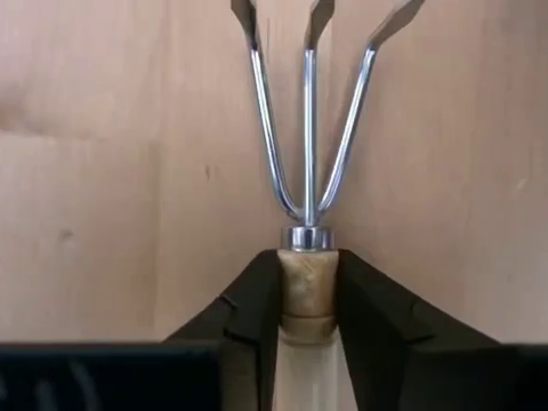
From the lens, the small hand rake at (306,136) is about 10.2 cm away.
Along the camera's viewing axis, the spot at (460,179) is 10.9 cm out.
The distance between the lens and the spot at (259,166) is 10.5 cm.
